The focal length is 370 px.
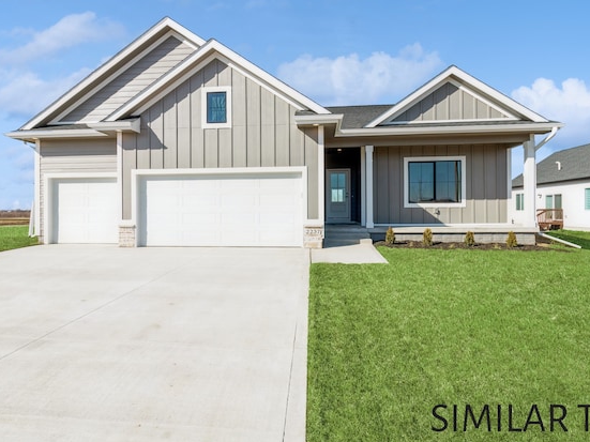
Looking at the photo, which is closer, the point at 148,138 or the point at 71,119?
the point at 148,138

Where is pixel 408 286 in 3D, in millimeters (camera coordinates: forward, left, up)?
(6089, -1839, -1059)

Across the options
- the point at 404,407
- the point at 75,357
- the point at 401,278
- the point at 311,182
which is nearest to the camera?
the point at 404,407

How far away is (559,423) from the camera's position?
267 centimetres

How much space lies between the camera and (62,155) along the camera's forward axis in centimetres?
1221

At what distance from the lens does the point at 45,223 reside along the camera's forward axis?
12053 mm

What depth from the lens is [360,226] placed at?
12.9 m

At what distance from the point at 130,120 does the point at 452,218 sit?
10674mm

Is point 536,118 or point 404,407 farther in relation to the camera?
point 536,118

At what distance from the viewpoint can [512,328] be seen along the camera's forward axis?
4343mm

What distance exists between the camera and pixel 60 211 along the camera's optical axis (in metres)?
12.3

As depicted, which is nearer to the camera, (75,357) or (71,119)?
(75,357)

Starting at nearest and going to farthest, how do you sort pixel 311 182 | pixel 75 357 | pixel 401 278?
pixel 75 357 < pixel 401 278 < pixel 311 182

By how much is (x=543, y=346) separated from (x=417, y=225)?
30.1ft

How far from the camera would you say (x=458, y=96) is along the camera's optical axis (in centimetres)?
1241

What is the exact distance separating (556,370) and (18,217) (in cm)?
4222

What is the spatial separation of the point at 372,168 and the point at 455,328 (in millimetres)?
8696

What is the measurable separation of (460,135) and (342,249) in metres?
5.57

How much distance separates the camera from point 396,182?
511 inches

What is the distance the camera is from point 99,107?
507 inches

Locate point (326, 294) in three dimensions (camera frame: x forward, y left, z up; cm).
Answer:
(565, -47, -112)

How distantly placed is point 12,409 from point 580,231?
22.8 metres

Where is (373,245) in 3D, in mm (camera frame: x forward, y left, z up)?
(10858, -2264, -713)
